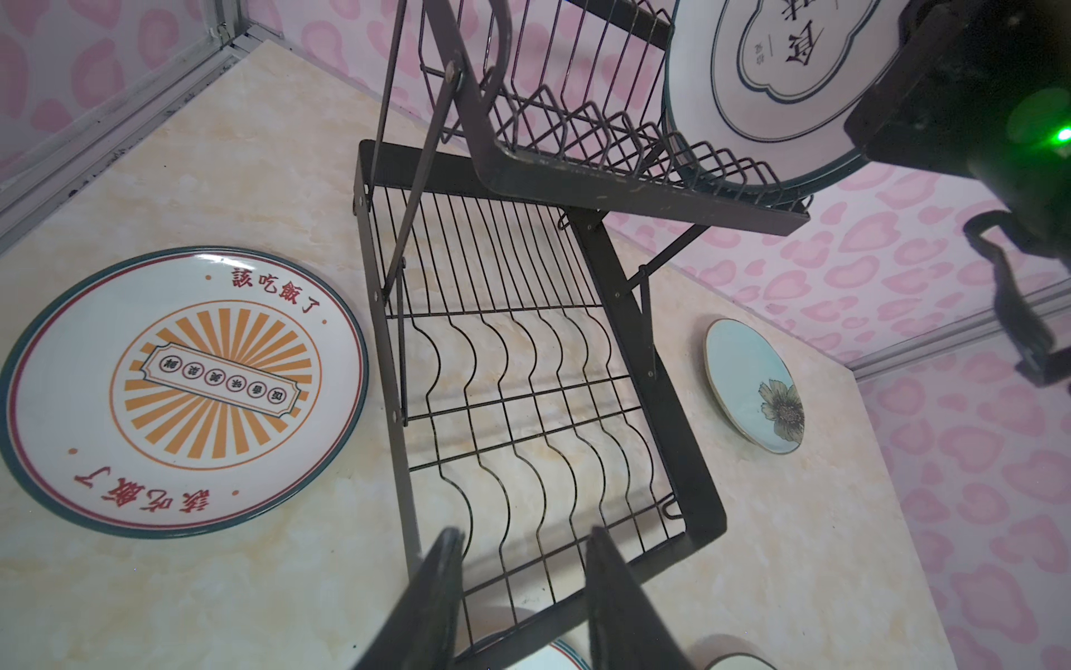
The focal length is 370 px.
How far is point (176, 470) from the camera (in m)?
0.245
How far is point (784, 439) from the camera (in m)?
0.540
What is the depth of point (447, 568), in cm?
7.9
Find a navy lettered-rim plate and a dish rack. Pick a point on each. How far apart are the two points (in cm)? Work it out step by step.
Navy lettered-rim plate: pixel (184, 380), depth ≈ 26.8 cm
Dish rack: pixel (544, 443), depth ≈ 37.0 cm
Gap across the image ≈ 27.3 cm
Depth gap = 37.0 − 26.8 = 10.2 cm
Total distance = √(gap across the image² + depth gap²) = √(27.3² + 10.2²) = 29.1 cm
